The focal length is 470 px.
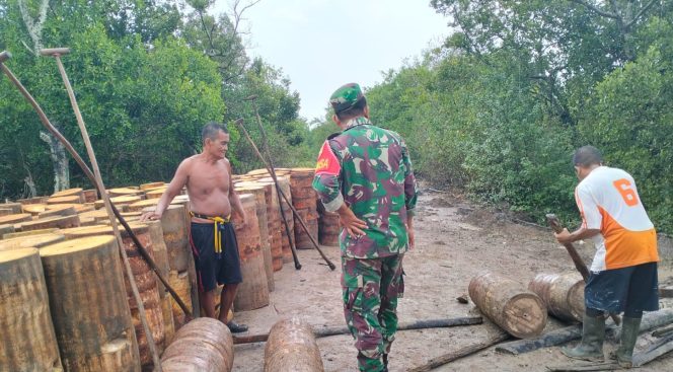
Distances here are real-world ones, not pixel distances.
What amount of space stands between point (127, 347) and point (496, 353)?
9.92 feet

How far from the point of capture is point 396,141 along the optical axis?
3.33 metres

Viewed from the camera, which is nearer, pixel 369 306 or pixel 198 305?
pixel 369 306

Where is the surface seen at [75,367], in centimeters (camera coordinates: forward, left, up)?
(243, 135, -94)

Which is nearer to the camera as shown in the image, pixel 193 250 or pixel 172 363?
pixel 172 363

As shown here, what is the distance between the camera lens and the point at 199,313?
466 cm

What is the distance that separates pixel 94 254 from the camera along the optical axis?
8.17 feet

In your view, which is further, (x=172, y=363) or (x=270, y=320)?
(x=270, y=320)

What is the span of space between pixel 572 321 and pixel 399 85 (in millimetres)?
30965

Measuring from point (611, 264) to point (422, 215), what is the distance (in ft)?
28.0

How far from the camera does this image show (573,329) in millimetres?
4398

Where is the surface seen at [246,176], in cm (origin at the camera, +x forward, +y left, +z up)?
(868, 166, 17)

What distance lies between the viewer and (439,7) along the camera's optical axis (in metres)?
14.4

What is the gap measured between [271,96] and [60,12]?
10.6 m

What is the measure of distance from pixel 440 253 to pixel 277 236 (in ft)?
9.74

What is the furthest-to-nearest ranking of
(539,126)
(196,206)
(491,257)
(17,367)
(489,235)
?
(539,126), (489,235), (491,257), (196,206), (17,367)

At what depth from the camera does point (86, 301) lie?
2438mm

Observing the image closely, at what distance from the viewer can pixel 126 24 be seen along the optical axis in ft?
51.6

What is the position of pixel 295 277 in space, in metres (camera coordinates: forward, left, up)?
(6.77, 0.59, -1.31)

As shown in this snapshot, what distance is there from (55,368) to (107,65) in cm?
1060

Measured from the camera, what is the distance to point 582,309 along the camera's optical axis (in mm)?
4410

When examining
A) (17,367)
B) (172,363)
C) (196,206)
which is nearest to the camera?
(17,367)

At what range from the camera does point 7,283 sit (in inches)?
82.8
